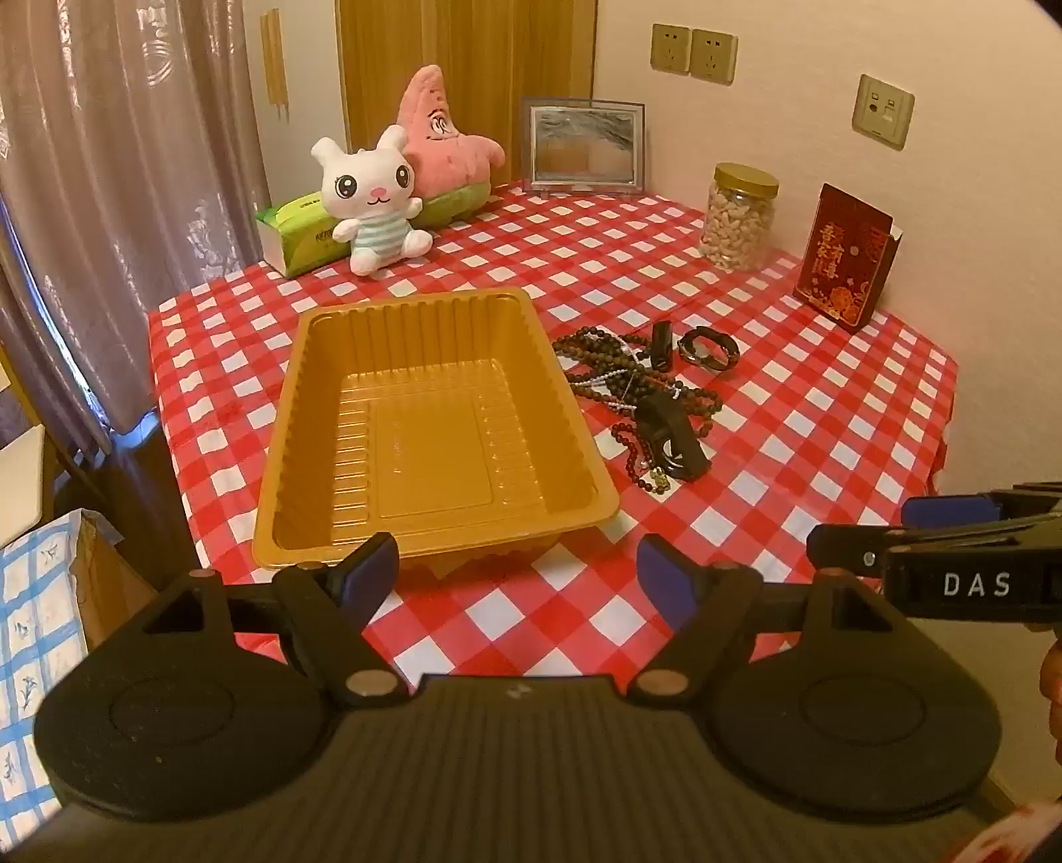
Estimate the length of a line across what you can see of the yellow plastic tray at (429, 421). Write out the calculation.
True size ≈ 21.1 cm
Edges: (272, 438), (581, 414)
Size in the image = sqrt((581 - 272)^2 + (438 - 414)^2) = 310 px
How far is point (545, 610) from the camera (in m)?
0.29
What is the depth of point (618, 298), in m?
0.56
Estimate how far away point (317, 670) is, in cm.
6.2
